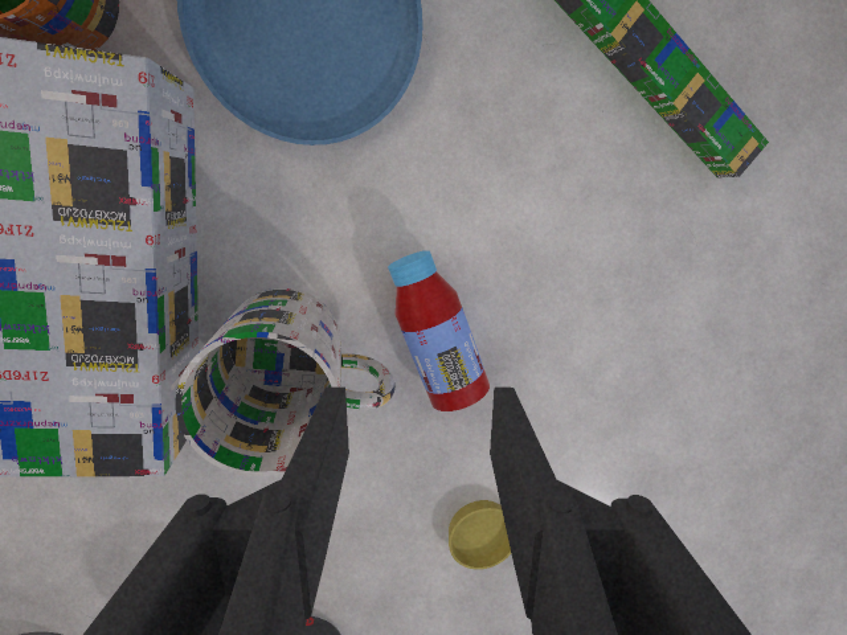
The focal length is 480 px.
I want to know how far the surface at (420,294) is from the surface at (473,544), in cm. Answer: 23.7 centimeters.
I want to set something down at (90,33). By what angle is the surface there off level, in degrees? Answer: 88 deg.
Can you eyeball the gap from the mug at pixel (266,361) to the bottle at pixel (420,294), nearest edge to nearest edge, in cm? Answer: 2.1 centimeters.
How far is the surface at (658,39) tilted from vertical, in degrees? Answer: 90 deg.
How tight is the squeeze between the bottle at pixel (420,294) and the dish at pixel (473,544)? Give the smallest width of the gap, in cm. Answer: 10.7 centimeters.
